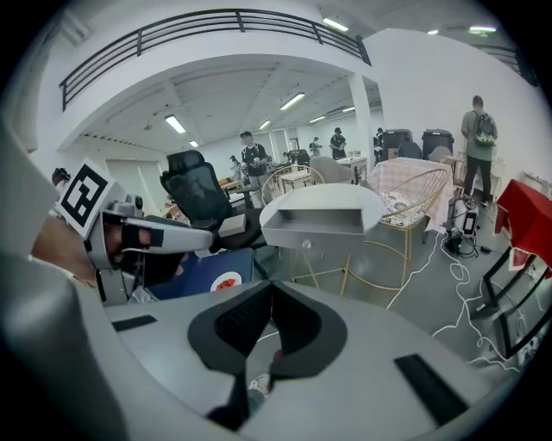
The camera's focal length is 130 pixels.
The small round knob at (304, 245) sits 11.2 inches from the camera.
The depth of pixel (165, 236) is 4.5 inches.
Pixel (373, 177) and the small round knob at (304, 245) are 50.1 inches apart.
